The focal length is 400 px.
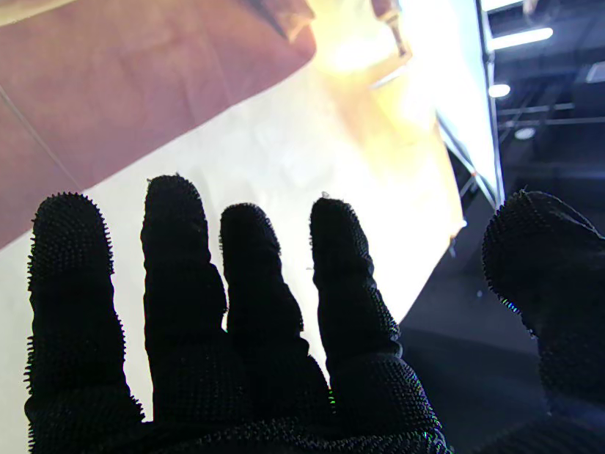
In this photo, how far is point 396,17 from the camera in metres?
1.167

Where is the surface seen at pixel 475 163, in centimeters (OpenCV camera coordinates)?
(66.2, -24.5, 152.8)

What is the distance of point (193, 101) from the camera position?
78.4cm

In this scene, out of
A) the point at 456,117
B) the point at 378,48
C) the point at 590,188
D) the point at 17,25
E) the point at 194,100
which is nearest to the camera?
the point at 17,25

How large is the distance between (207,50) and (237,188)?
0.928ft

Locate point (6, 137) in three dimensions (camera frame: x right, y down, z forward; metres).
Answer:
(-0.453, -0.137, 0.608)

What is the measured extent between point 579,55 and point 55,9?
447.7cm

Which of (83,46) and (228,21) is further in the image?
(228,21)

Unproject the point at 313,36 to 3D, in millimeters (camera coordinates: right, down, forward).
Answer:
(26, -460, 958)

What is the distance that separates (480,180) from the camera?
1563 mm

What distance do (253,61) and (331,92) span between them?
0.240m

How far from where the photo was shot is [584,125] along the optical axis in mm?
3667

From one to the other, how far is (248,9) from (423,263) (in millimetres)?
906

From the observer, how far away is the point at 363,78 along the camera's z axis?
108.7 cm

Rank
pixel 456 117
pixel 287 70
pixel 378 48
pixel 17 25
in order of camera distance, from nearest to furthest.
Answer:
pixel 17 25
pixel 287 70
pixel 378 48
pixel 456 117

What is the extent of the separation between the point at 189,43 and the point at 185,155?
210mm

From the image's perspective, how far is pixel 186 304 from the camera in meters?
0.102

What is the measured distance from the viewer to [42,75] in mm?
624

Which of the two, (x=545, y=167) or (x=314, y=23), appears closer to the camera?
(x=314, y=23)

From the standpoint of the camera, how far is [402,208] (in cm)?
123.0

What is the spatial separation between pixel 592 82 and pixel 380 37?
346.5 centimetres

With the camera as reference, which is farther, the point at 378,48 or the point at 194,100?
the point at 378,48

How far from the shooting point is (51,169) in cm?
65.5
